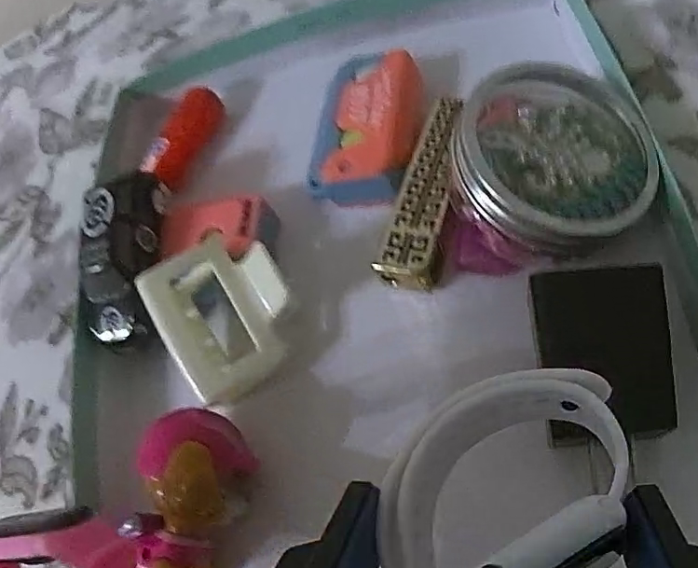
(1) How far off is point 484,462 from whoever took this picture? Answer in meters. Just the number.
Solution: 0.175
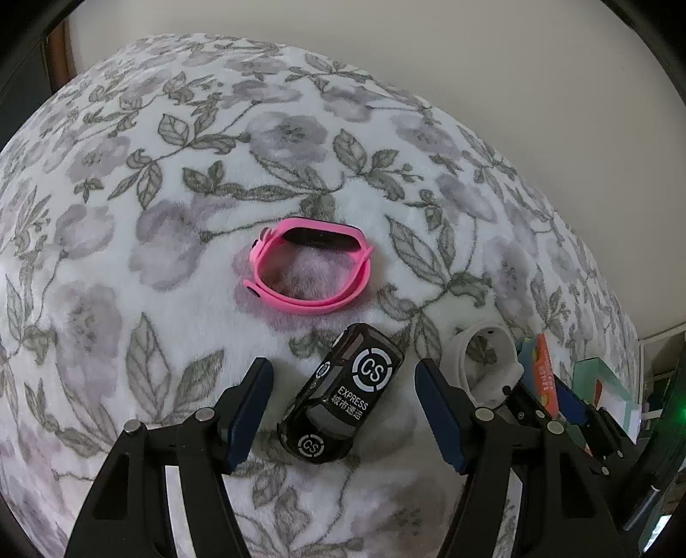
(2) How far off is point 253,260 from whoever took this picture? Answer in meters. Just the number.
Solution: 0.123
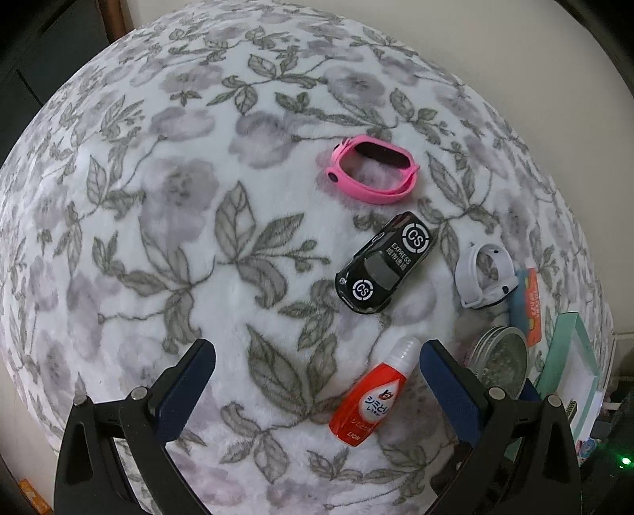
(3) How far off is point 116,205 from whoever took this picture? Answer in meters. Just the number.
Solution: 0.133
